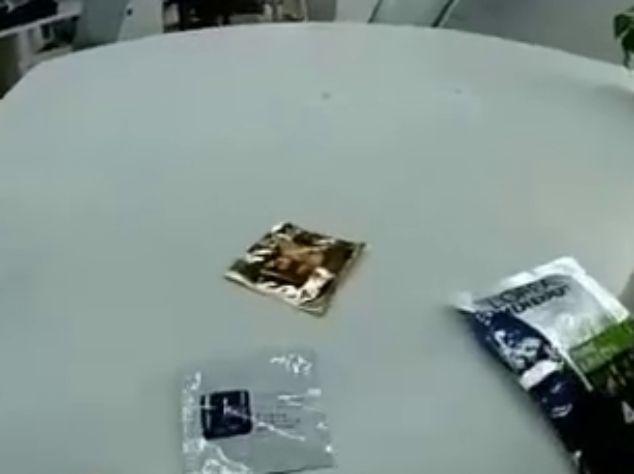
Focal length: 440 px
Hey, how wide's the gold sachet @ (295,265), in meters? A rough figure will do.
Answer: around 0.06 m
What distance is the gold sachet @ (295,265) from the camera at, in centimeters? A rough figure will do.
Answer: around 26 cm
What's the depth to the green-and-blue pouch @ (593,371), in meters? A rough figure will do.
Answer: around 0.21 m
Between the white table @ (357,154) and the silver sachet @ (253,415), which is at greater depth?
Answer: the white table
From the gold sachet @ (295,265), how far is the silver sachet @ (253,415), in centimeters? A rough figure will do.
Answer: around 10 cm
